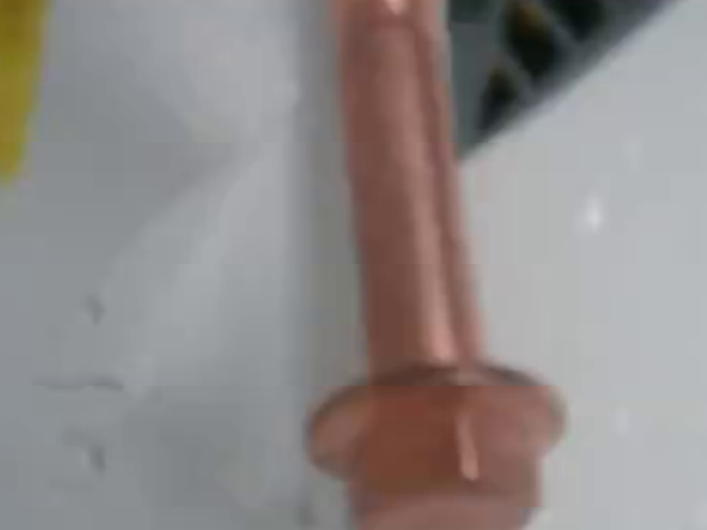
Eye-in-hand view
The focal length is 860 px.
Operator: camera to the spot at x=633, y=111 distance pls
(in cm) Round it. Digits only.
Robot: 17
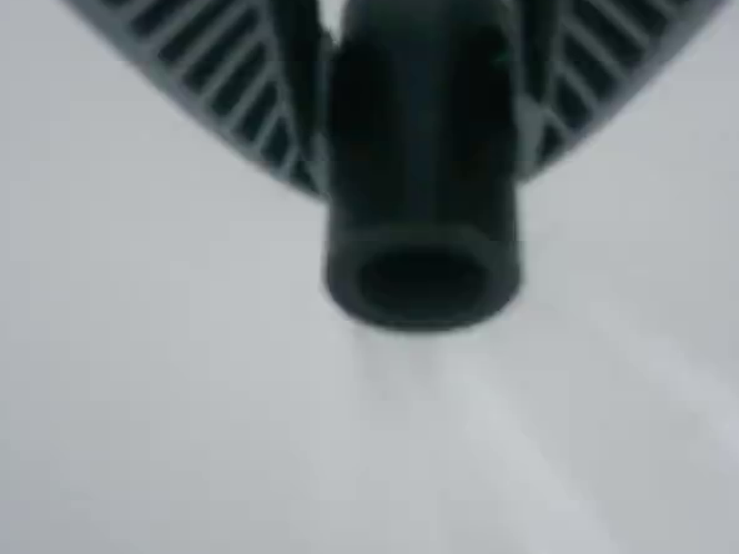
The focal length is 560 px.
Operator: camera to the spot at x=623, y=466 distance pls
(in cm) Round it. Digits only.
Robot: 19
